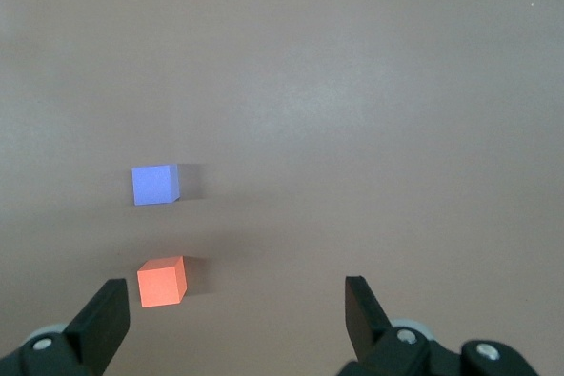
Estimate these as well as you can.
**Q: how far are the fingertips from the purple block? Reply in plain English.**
The purple block lies roughly 44.6 cm from the fingertips.

